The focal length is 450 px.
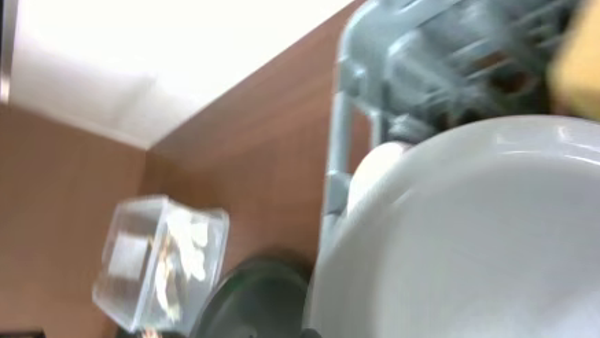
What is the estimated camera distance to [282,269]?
489mm

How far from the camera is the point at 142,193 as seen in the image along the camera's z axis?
1161 mm

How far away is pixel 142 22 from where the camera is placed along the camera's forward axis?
667mm

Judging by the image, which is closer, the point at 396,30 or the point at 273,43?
the point at 396,30

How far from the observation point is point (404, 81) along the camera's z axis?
1.222 ft

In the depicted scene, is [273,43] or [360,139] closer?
[360,139]

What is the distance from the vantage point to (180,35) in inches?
26.92

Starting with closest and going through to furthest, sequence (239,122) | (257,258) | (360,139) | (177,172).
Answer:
(360,139) → (257,258) → (239,122) → (177,172)

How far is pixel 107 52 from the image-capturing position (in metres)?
0.77

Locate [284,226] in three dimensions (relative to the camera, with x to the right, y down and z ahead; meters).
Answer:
(-0.019, 0.068, 0.532)

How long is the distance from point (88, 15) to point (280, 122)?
34.4 cm

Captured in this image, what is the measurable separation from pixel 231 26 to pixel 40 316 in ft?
2.76

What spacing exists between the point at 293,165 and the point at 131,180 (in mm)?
778

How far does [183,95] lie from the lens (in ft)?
2.90

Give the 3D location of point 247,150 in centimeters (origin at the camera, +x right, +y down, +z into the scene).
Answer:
(-8.1, -2.8, 68.2)

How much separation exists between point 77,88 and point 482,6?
2.781 feet

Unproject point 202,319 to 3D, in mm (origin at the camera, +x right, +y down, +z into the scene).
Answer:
(-134, 206, 597)

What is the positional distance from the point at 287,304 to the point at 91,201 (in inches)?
32.93

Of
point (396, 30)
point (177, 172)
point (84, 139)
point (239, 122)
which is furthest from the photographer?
point (84, 139)

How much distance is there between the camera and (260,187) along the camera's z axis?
61.5 centimetres

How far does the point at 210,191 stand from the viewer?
0.76 metres

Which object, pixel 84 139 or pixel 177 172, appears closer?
pixel 177 172

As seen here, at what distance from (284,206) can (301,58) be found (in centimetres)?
21.7
